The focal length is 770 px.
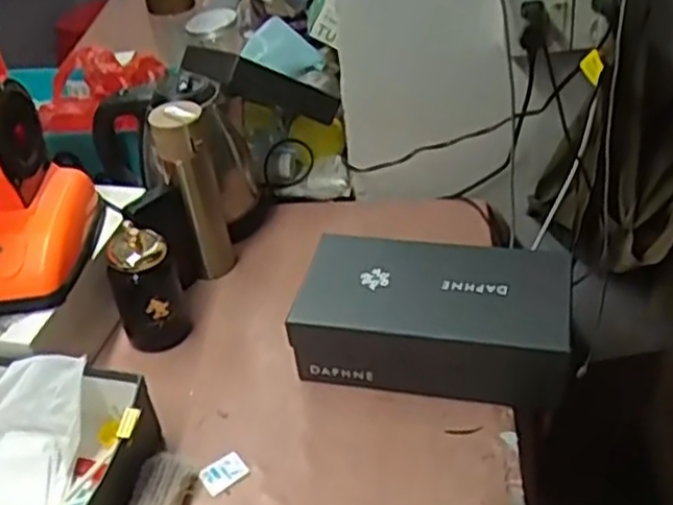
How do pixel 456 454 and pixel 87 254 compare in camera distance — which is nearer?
pixel 456 454

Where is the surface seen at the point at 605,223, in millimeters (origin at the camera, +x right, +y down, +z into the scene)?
(370, -39, 1049)

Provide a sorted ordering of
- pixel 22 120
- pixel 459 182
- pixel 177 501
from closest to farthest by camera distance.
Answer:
pixel 177 501, pixel 22 120, pixel 459 182

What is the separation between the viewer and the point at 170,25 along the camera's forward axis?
1301 millimetres

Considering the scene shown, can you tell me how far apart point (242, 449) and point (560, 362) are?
343mm

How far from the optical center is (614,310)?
1.174 m

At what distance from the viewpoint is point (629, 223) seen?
3.417 feet

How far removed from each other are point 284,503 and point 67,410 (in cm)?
24.0

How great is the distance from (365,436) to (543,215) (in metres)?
0.500

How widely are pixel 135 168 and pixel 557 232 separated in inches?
24.64

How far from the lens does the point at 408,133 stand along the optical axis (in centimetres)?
103.4

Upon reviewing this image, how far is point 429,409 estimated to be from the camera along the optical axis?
0.832 m

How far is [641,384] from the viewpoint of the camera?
125.2cm

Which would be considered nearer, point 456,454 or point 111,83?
point 456,454

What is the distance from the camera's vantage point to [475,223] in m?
1.163

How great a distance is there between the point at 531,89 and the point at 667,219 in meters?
0.257

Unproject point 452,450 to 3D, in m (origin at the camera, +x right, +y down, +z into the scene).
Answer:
(0.120, 0.204, 0.792)

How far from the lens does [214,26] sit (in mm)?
1236

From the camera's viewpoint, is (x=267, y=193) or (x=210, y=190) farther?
(x=267, y=193)

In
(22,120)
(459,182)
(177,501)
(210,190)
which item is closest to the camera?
(177,501)

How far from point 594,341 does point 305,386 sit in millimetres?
583

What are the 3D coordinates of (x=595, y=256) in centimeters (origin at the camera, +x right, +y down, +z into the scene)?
(39.2, 0.6, 115.7)

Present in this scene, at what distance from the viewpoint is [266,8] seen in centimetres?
135.1
